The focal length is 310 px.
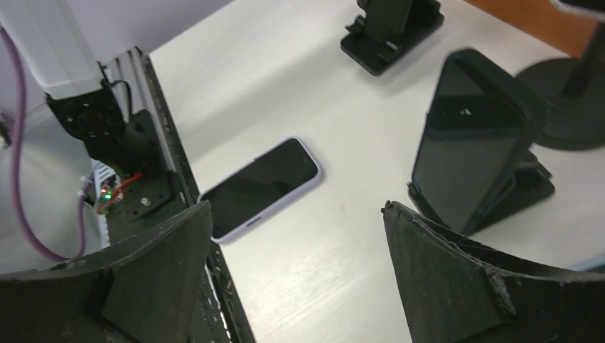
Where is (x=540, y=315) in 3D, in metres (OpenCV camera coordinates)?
(0.042, 0.025, 0.054)

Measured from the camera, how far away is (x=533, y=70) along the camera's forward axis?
335 mm

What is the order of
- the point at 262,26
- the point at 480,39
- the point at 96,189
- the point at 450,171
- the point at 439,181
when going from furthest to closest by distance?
1. the point at 262,26
2. the point at 96,189
3. the point at 480,39
4. the point at 439,181
5. the point at 450,171

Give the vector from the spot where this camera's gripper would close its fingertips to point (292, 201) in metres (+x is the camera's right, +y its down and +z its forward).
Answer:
(-0.008, 0.017, 0.207)

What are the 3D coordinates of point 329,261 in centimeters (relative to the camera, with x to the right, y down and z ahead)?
(2.9, 9.0, 31.3)

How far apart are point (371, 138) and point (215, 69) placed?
0.996 feet

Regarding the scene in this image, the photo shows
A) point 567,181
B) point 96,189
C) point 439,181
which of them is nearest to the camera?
point 439,181

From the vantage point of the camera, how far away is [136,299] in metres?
0.080

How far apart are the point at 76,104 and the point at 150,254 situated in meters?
0.329

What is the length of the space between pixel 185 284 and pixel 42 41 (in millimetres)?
313

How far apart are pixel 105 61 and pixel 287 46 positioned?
408mm

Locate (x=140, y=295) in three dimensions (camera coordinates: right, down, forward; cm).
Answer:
(-4.3, 3.3, 8.2)

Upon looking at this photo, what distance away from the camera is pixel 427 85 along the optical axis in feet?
1.247

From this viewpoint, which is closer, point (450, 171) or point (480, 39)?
point (450, 171)

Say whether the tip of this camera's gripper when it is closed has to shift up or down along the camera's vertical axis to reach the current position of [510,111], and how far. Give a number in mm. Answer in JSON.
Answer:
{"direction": "up", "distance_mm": 50}

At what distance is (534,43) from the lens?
1.194 ft

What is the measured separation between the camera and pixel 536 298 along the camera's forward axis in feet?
0.174

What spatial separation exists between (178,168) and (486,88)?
0.382m

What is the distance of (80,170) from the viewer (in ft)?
1.626

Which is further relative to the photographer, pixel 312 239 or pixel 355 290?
pixel 312 239

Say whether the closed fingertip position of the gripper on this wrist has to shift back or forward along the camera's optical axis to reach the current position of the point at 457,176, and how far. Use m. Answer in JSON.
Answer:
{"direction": "forward", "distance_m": 0.082}

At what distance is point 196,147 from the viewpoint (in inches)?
17.45

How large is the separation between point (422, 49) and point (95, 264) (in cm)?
43.8

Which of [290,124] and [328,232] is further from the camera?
[290,124]

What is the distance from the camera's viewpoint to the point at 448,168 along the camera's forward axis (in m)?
0.240

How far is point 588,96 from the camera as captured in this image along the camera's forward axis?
298mm

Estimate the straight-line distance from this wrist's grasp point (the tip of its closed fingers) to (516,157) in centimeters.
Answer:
13.1
